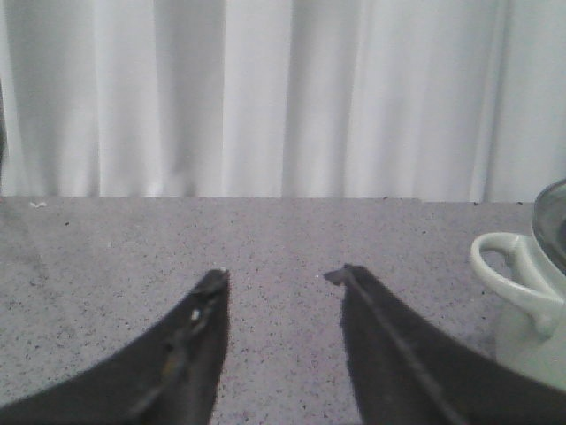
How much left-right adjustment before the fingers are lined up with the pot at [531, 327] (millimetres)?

Around 148 millimetres right.

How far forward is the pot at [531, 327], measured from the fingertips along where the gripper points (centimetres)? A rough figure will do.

That'd be 12 centimetres.

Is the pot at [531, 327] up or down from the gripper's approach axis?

You'd move down.

